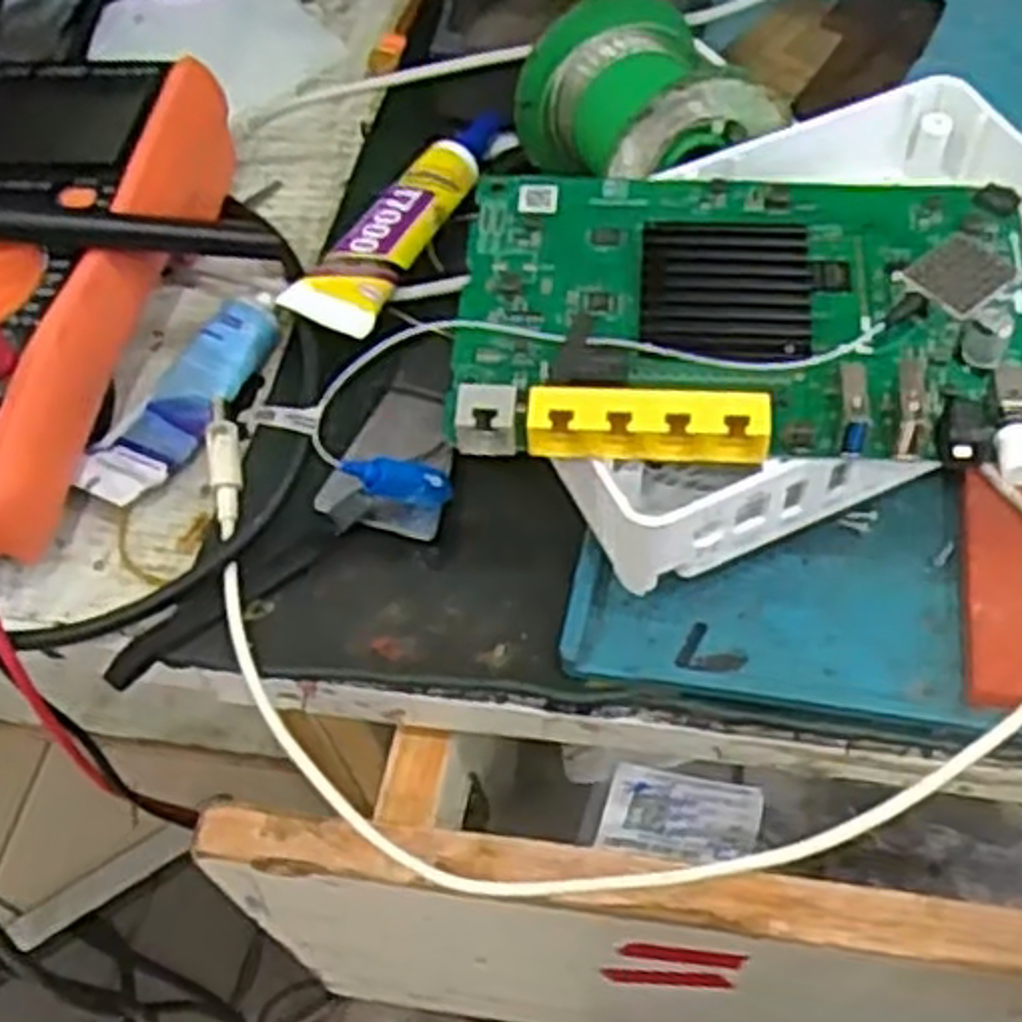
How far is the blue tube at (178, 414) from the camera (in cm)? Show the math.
Endpoints: (274, 306), (100, 501)
Physical span ≈ 8.0 cm
Apparent span = √((274 - 100)² + (501 - 306)²) = 261 px
Focal length ≈ 1250 px
Depth = focal length × physical span / apparent span = 1250 × 8.0 / 261 = 38.3 cm
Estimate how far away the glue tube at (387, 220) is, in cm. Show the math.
Endpoints: (305, 319), (504, 120)
Physical span ≈ 8.9 cm
Apparent span = √((504 - 305)² + (319 - 120)²) = 281 px
Depth = focal length × physical span / apparent span = 1250 × 8.9 / 281 = 39.6 cm
